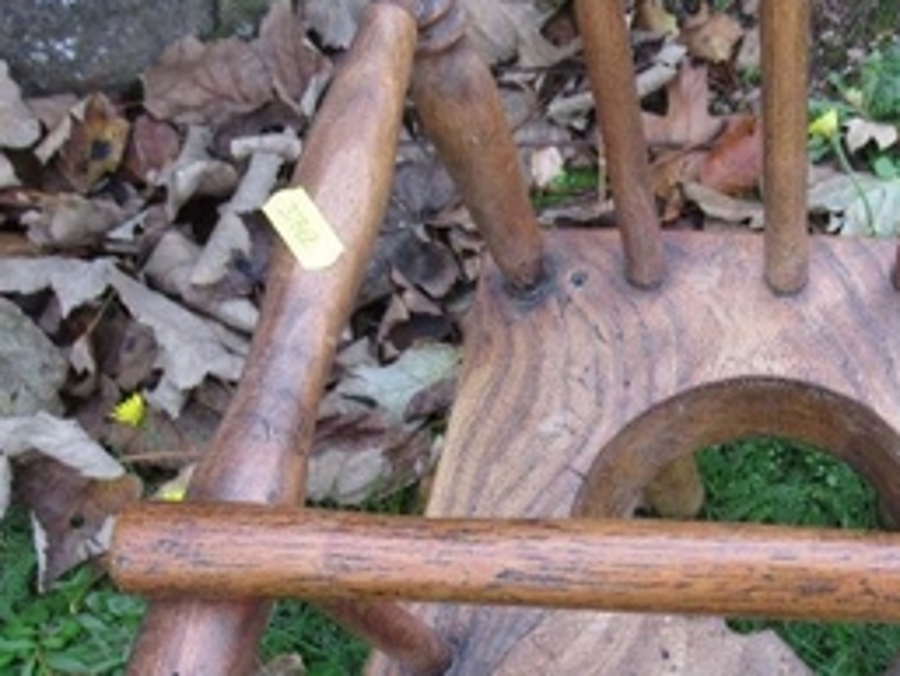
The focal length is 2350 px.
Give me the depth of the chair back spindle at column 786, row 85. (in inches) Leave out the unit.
23.0
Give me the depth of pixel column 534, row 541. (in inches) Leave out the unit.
18.8
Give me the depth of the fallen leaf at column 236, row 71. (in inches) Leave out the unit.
33.9
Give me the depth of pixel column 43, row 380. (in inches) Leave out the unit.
32.4
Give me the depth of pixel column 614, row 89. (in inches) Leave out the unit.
23.5
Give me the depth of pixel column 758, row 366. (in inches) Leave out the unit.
25.5
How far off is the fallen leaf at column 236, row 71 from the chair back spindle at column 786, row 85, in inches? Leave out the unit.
13.6
